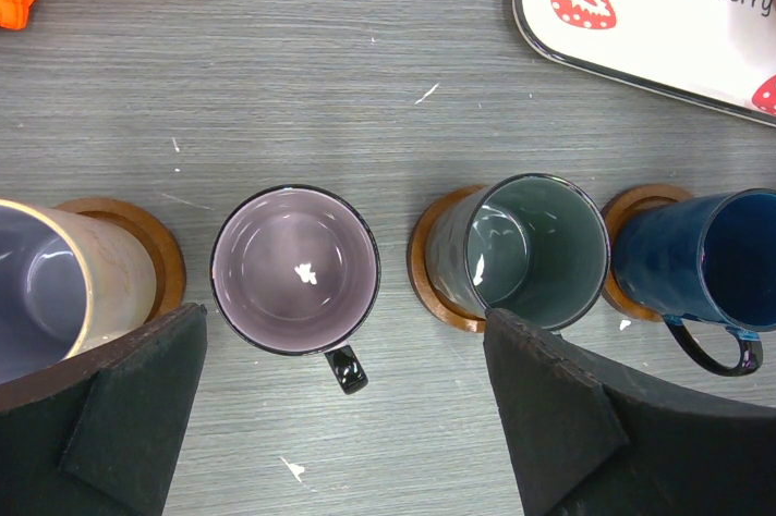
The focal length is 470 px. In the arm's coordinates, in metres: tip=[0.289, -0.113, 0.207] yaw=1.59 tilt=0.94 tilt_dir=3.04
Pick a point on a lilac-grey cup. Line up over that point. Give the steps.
Lilac-grey cup: at (295, 265)
Spot straight below the gripper: (306, 298)
Gap right in the picture ≈ -0.008 m
Gap up in the picture ≈ 0.023 m
Picture right, in the arm's axes = (cos(yaw), sin(yaw)) = (cos(1.59), sin(1.59)) = (-0.019, 1.000)
Picture up, in the arm's axes = (-sin(yaw), cos(yaw)) = (-1.000, -0.019)
Move = gap right × picture right + gap up × picture up = -0.008 × (-0.019, 1.000) + 0.023 × (-1.000, -0.019) = (-0.023, -0.008) m
New position = tip + move = (0.289, -0.113) + (-0.023, -0.008) = (0.266, -0.121) m
Length of the move = √((-0.023)² + (-0.008)²) = 0.024 m
Lined up before moving (within 0.02 m)? 0.024 ≥ 0.02, so no
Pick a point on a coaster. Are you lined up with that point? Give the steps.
Coaster: at (160, 237)
Spot straight below the gripper: (306, 298)
Gap right in the picture ≈ -0.097 m
Gap up in the picture ≈ 0.041 m
Picture right, in the arm's axes = (cos(yaw), sin(yaw)) = (cos(1.59), sin(1.59)) = (-0.019, 1.000)
Picture up, in the arm's axes = (-sin(yaw), cos(yaw)) = (-1.000, -0.019)
Move = gap right × picture right + gap up × picture up = -0.097 × (-0.019, 1.000) + 0.041 × (-1.000, -0.019) = (-0.039, -0.098) m
New position = tip + move = (0.289, -0.113) + (-0.039, -0.098) = (0.250, -0.211) m
Length of the move = √((-0.039)² + (-0.098)²) = 0.105 m
Lined up (within 0.02 m)? 0.105 ≥ 0.02, so no
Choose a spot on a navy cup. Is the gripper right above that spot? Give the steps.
Navy cup: at (680, 279)
Spot straight below the gripper: (306, 298)
Gap right in the picture ≈ 0.237 m
Gap up in the picture ≈ 0.013 m
Picture right, in the arm's axes = (cos(yaw), sin(yaw)) = (cos(1.59), sin(1.59)) = (-0.019, 1.000)
Picture up, in the arm's axes = (-sin(yaw), cos(yaw)) = (-1.000, -0.019)
Move = gap right × picture right + gap up × picture up = 0.237 × (-0.019, 1.000) + 0.013 × (-1.000, -0.019) = (-0.018, 0.237) m
New position = tip + move = (0.289, -0.113) + (-0.018, 0.237) = (0.271, 0.124) m
Length of the move = √((-0.018)² + 0.237²) = 0.238 m
Lined up (within 0.02 m)? 0.238 ≥ 0.02, so no
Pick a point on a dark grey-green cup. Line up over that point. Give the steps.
Dark grey-green cup: at (517, 246)
Spot straight below the gripper: (306, 298)
Gap right in the picture ≈ 0.158 m
Gap up in the picture ≈ 0.039 m
Picture right, in the arm's axes = (cos(yaw), sin(yaw)) = (cos(1.59), sin(1.59)) = (-0.019, 1.000)
Picture up, in the arm's axes = (-sin(yaw), cos(yaw)) = (-1.000, -0.019)
Move = gap right × picture right + gap up × picture up = 0.158 × (-0.019, 1.000) + 0.039 × (-1.000, -0.019) = (-0.042, 0.157) m
New position = tip + move = (0.289, -0.113) + (-0.042, 0.157) = (0.247, 0.044) m
Length of the move = √((-0.042)² + 0.157²) = 0.163 m
Lined up before moving (within 0.02 m)? 0.163 ≥ 0.02, so no
